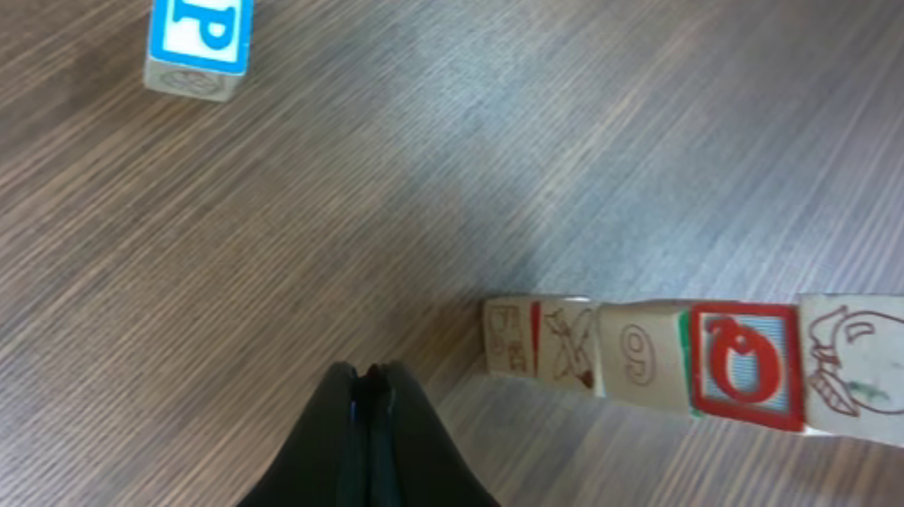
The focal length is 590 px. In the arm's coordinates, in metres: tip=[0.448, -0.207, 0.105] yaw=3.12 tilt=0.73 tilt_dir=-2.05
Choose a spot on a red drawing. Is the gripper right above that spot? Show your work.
Red drawing: at (868, 378)
Going straight down, the gripper lands at: (242, 339)
Offset right in the picture: about 0.108 m
Offset up in the picture: about 0.000 m
Picture right, in the arm's axes = (cos(yaw), sin(yaw)) = (cos(3.12), sin(3.12)) = (-1.000, 0.022)
Picture up, in the arm's axes = (-sin(yaw), cos(yaw)) = (-0.022, -1.000)
Move = offset right * picture right + offset up * picture up = 0.108 * (-1.000, 0.022) + 0.000 * (-0.022, -1.000) = (-0.108, 0.002) m
Target = tip + move = (0.448, -0.207) + (-0.108, 0.002) = (0.340, -0.205) m
Distance to move = sqrt((-0.108)^2 + 0.002^2) = 0.108 m
Lined up (within 0.02 m)? 0.108 >= 0.02, so no
